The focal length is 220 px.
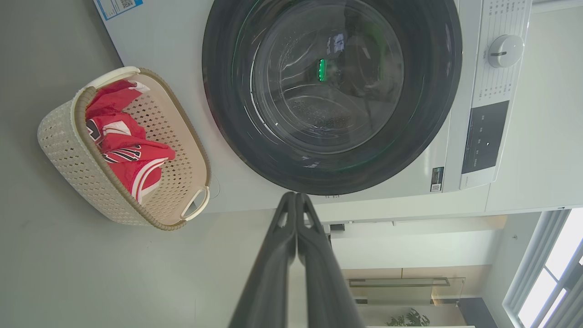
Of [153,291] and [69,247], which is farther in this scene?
[153,291]

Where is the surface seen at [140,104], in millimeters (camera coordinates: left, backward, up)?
(318, -456, 144)

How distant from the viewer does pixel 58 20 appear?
0.359m

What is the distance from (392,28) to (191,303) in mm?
815

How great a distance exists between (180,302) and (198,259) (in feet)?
0.398

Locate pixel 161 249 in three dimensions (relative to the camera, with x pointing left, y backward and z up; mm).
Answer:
(322, -538, -186)

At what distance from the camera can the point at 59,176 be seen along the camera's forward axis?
0.355m

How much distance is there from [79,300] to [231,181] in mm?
373

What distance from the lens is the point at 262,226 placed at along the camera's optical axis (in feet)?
3.878

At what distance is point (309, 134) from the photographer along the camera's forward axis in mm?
540

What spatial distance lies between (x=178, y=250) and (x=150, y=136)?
305 mm

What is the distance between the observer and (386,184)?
22.03 inches

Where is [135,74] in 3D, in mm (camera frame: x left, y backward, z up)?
(276, -380, 174)

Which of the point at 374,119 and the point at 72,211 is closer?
the point at 72,211

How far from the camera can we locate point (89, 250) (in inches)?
15.23

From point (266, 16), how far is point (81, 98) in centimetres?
34.0

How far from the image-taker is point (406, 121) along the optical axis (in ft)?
1.513

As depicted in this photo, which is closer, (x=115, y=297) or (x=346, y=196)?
(x=115, y=297)

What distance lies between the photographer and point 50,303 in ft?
1.045

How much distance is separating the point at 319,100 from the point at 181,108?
0.309m

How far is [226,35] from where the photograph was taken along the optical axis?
42.7 cm
